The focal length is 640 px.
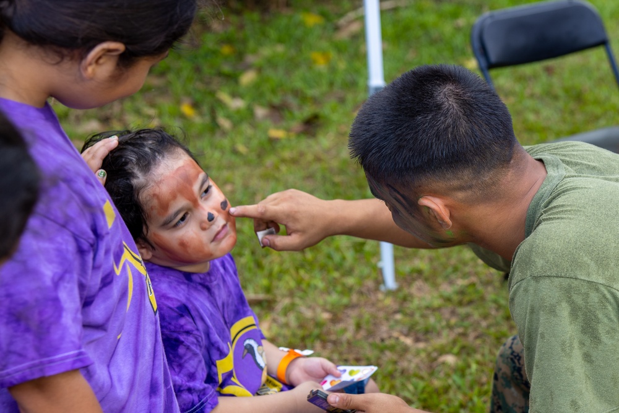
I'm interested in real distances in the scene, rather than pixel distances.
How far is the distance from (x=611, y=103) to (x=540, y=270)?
13.1 feet

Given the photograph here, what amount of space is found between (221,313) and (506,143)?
3.18ft

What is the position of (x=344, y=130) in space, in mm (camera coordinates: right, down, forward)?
(260, -562, 4773)

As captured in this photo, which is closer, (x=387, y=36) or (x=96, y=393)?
(x=96, y=393)

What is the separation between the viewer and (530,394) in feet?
4.78

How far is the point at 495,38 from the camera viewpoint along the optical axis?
383 cm

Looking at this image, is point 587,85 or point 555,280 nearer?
point 555,280

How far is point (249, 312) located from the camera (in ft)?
7.04

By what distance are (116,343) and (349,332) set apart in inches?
78.7

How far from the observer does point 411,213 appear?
1756mm

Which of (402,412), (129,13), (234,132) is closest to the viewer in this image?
(129,13)

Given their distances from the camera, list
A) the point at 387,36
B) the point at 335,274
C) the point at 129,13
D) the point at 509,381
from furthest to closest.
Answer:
the point at 387,36 → the point at 335,274 → the point at 509,381 → the point at 129,13

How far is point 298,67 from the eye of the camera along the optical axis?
18.4 ft

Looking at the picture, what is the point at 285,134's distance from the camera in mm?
4719

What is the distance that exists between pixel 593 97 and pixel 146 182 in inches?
164

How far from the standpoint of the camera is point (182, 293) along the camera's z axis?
1822mm

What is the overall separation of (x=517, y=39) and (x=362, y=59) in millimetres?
1986

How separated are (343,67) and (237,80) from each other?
92 cm

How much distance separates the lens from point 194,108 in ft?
16.9

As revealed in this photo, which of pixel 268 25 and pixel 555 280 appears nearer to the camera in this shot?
pixel 555 280

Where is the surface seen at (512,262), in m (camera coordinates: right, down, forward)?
(0.49, 0.14, 1.54)

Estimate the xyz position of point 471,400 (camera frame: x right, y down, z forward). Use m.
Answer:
(0.70, 0.83, 2.75)

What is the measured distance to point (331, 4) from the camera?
272 inches
